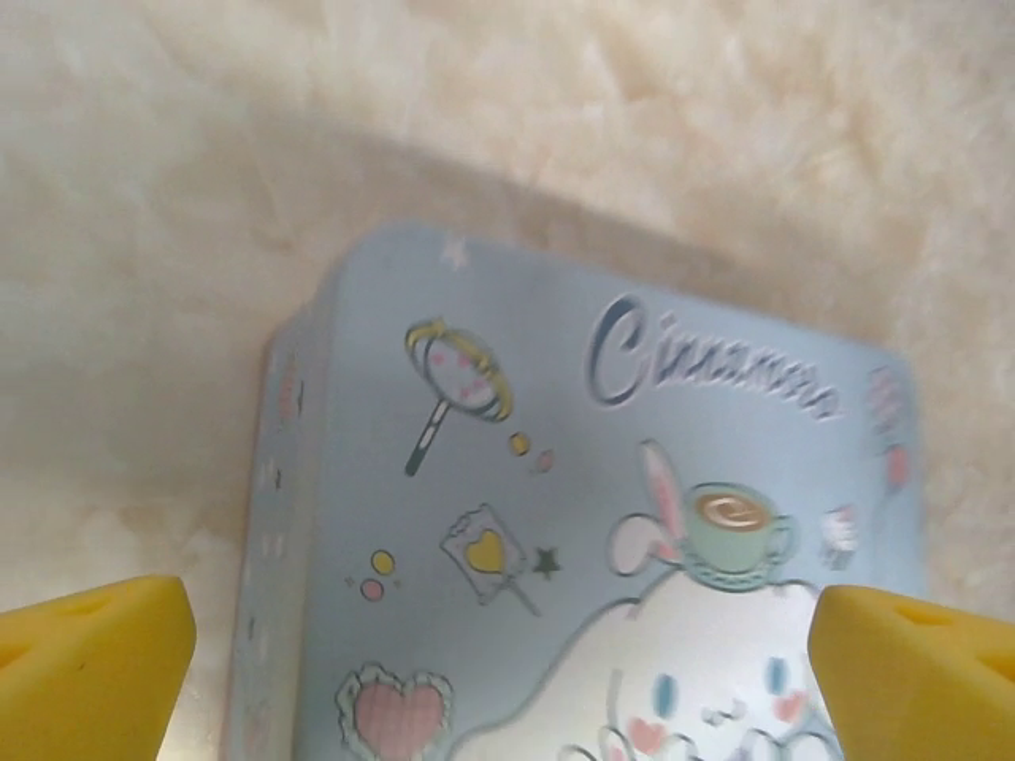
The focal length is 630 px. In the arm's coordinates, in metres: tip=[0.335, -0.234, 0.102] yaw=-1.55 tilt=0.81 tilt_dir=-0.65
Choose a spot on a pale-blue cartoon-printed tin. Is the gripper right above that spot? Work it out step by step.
Pale-blue cartoon-printed tin: pixel (562, 495)
Where the gripper would land: (466, 601)
Error right in the picture ≈ 0.018 m
Error up in the picture ≈ 0.017 m
Picture right, in the arm's axes = (cos(yaw), sin(yaw)) = (cos(-1.55), sin(-1.55)) = (0.021, -1.000)
Picture up, in the arm's axes = (-sin(yaw), cos(yaw)) = (1.000, 0.021)
Move = error right · picture right + error up · picture up = 0.018 · (0.021, -1.000) + 0.017 · (1.000, 0.021) = (0.017, -0.018) m
New position = tip + move = (0.335, -0.234) + (0.017, -0.018) = (0.352, -0.252) m
Distance to move = √(0.017² + (-0.018)²) = 0.025 m
Lined up (within 0.02 m)? 0.025 ≥ 0.02, so no
